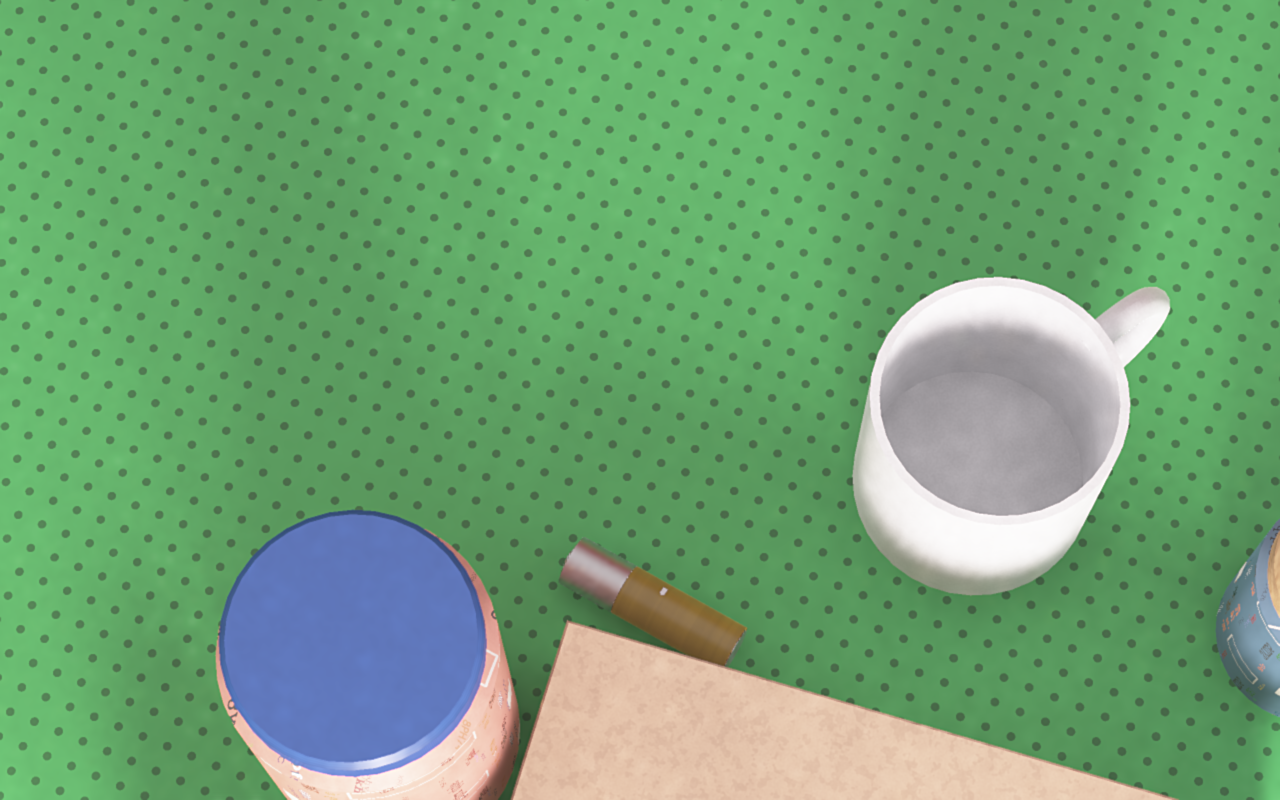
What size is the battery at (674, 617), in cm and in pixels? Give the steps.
Actual span ≈ 6.6 cm
Edge pixels: (567, 557), (736, 652)
Span in pixels = √((736 - 567)² + (652 - 557)²) = 194 px
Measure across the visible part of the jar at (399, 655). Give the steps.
Actual span ≈ 8.6 cm
Edge pixels: (216, 655), (504, 655)
Span in pixels = 504 - 216 = 288 px
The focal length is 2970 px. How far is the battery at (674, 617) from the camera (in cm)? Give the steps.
Distance from the camera = focal length × actual span / span in pixels = 2970 × 6.6 / 194 = 101.0 cm
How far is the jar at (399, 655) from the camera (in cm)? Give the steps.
Distance from the camera = focal length × actual span / span in pixels = 2970 × 8.6 / 288 = 88.7 cm
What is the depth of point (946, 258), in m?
1.07
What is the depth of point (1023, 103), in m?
1.08
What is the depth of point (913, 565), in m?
1.02
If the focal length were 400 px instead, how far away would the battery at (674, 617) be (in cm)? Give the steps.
Distance from the camera = focal length × actual span / span in pixels = 400 × 6.6 / 194 = 13.6 cm
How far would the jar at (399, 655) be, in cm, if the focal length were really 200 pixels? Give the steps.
Distance from the camera = focal length × actual span / span in pixels = 200 × 8.6 / 288 = 6.0 cm
